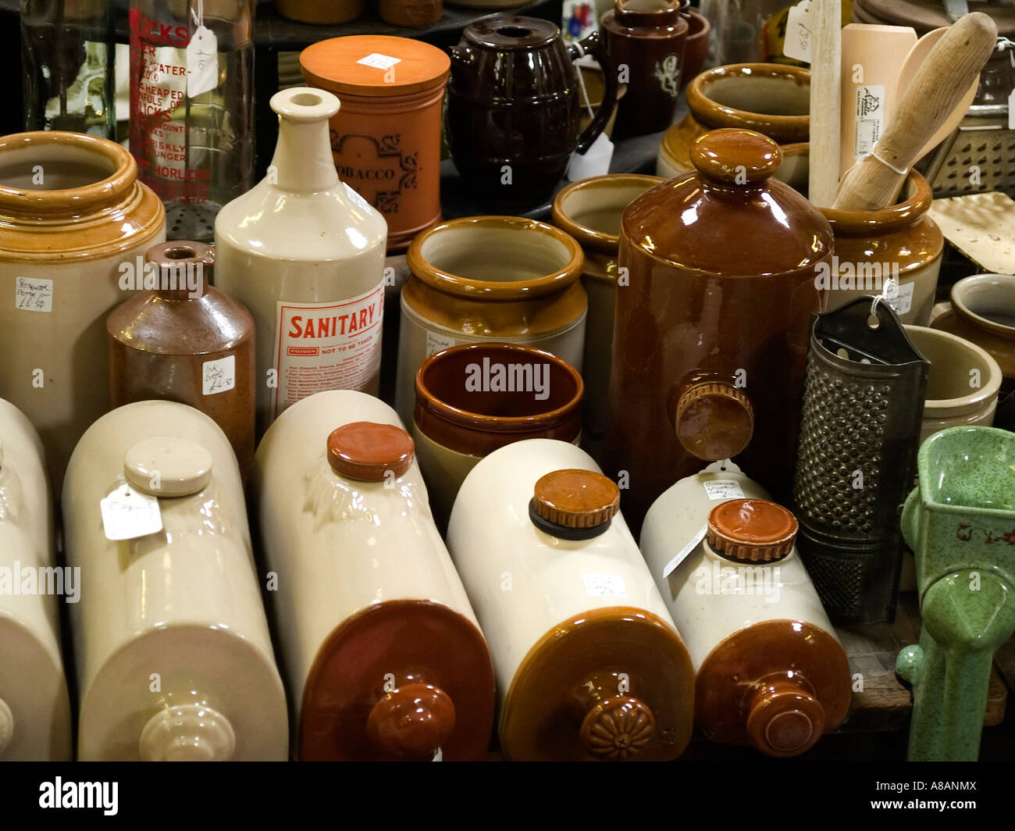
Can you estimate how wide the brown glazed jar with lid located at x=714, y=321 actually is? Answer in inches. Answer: 5.0in
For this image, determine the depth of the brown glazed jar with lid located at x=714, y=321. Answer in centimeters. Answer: 127.6cm
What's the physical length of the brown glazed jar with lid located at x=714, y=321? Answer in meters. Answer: 0.270m
